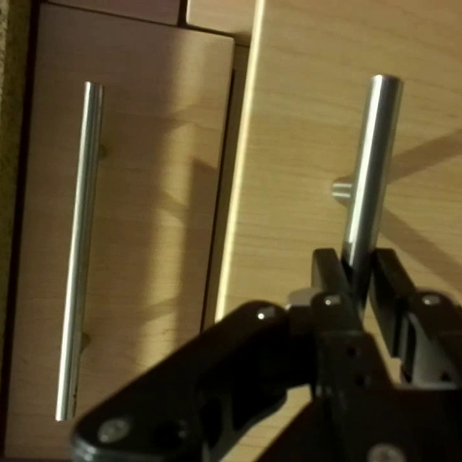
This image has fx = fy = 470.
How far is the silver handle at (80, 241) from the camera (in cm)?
28.7
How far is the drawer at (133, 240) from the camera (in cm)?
30.0
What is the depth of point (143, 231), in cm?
31.7
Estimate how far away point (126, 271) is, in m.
0.319
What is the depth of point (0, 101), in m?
0.265
